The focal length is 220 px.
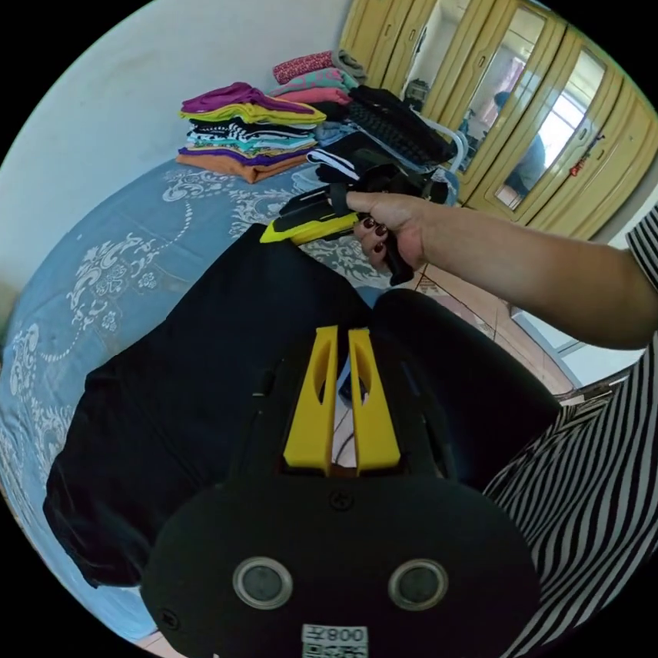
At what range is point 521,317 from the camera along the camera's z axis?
1.328 metres

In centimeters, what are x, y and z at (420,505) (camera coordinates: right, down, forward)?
(2.3, 4.6, 4.2)

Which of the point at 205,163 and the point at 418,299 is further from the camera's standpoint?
the point at 205,163

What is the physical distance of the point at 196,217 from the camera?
1.611 feet

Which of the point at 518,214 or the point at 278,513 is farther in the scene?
the point at 518,214

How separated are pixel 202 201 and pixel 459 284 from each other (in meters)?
1.604

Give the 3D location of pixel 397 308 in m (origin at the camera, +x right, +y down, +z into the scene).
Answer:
(0.129, -0.039, 0.398)

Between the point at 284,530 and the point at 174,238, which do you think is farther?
the point at 174,238

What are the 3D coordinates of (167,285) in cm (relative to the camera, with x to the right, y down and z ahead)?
(-35.1, -9.7, 39.2)

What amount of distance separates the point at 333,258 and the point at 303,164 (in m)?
0.524

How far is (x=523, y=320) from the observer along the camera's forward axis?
134.2 centimetres

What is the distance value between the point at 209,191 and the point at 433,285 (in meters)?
1.365

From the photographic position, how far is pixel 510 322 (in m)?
1.410

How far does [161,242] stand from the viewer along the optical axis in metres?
0.441

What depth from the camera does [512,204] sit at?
0.933 metres

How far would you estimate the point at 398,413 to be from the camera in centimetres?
7.3

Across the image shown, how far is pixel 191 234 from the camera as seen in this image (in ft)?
1.518

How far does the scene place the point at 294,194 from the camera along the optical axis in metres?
0.583

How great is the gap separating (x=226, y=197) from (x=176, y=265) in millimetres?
275

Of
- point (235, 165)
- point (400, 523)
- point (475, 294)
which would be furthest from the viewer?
point (475, 294)

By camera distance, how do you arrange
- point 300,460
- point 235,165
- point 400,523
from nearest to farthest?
point 400,523 < point 300,460 < point 235,165

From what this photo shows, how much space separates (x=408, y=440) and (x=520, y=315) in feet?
6.471

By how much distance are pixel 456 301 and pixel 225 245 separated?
143.0cm
